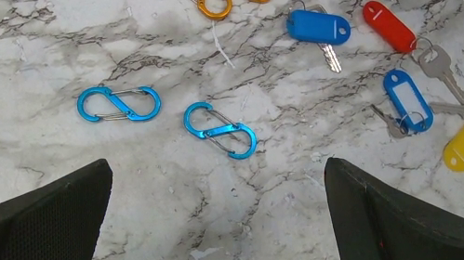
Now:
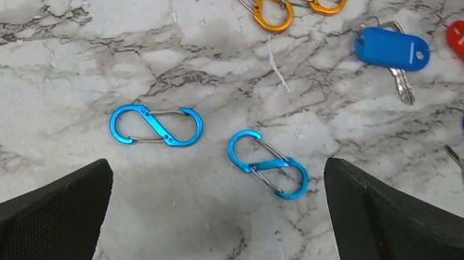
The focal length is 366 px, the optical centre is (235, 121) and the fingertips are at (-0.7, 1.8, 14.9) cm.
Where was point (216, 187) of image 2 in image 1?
[176, 154]
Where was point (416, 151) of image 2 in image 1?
[347, 111]
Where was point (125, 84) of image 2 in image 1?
[89, 71]
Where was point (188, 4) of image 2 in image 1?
[141, 0]
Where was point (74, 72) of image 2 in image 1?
[43, 64]
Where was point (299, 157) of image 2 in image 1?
[247, 123]
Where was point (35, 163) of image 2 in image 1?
[11, 146]
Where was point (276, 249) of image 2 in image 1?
[233, 204]
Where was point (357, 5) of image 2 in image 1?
out of view
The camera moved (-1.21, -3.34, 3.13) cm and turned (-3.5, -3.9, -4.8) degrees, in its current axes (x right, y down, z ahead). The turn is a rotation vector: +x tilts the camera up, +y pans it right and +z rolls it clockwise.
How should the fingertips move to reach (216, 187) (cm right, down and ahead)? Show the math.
Match in image 1: (176, 154)
Lens distortion: small
With the camera's turn undone = (176, 154) rotated by (3.5, 3.9, 4.8) degrees = (200, 127)
Parallax in y = 127 - 187 = -60 px
Pixels from centre = 127 - 121 = 6 px
Depth = (focal length × move down - pixels from centre × move ahead) / parallax = (366 × (-3.34) - 6 × 3.13) / (-60) = (-1222.44 - 18.78) / (-60) = -1241.22 / (-60) = 20.7 cm
Right of the camera = (x - centre x) × depth / focal length = (216 - 235) × 20.7 / 366 = -1.1 cm
Down from the camera = (y - centre y) × depth / focal length = (187 - 121) × 20.7 / 366 = 3.7 cm
From the fingertips = (right, down, depth) - fingertips = (-1.1, 3.7, 20.7) - (-0.7, 1.8, 14.9) = (-0.4, 1.9, 5.8) cm
If I closed now, would that point be between the fingertips? no
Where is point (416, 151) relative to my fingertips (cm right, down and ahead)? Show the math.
Match in image 1: (347, 111)
Lens distortion: small
With the camera's turn undone = (347, 111) rotated by (3.5, 3.9, 4.8) degrees = (377, 99)
Parallax in y = 99 - 151 = -52 px
Pixels from centre = 99 - 121 = -22 px
Depth = (focal length × move down - pixels from centre × move ahead) / parallax = (366 × (-3.34) - (-22) × 3.13) / (-52) = (-1222.44 - (-68.86)) / (-52) = -1153.58 / (-52) = 22.2 cm
Right of the camera = (x - centre x) × depth / focal length = (416 - 235) × 22.2 / 366 = 11.0 cm
Down from the camera = (y - centre y) × depth / focal length = (151 - 121) × 22.2 / 366 = 1.8 cm
From the fingertips = (right, down, depth) - fingertips = (11.0, 1.8, 22.2) - (-0.7, 1.8, 14.9) = (11.7, 0.0, 7.3) cm
If I closed now, would that point be between the fingertips? no
